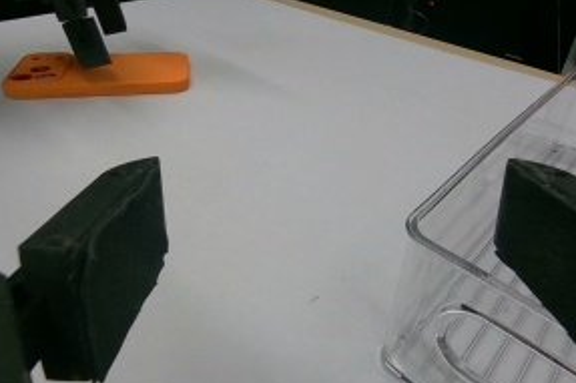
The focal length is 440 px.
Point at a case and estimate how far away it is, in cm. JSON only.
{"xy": [131, 71], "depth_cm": 38.9}
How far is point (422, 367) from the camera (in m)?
0.168
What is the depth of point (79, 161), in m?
0.289
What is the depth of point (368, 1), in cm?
178.1
